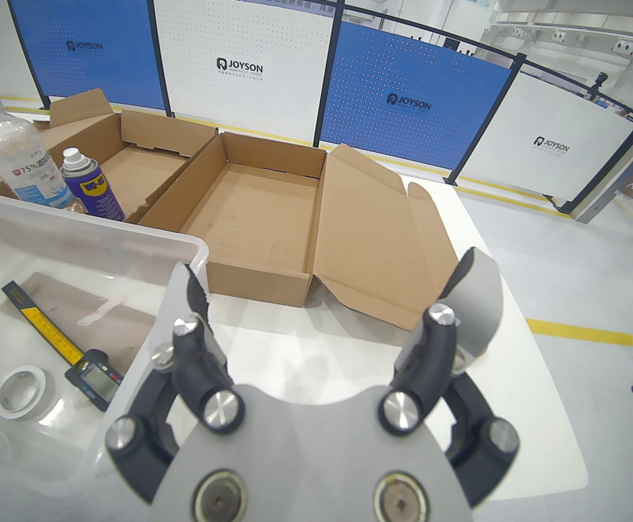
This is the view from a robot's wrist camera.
Of the spot at x=127, y=101 and the spot at x=335, y=37, the one farther from the camera is the spot at x=127, y=101.
The distance from the camera to the spot at x=554, y=466 is 0.22 m.
The range from the camera to the spot at x=538, y=237 is 1.99 m.
A straight line from the spot at x=554, y=466 to the spot at x=509, y=206 would be 2.69 m long.
The actual distance between the spot at x=335, y=37 and the spot at x=538, y=237 is close to 2.38 m.
From where the picture was taken, the spot at x=509, y=206 is about 2.25 m away.
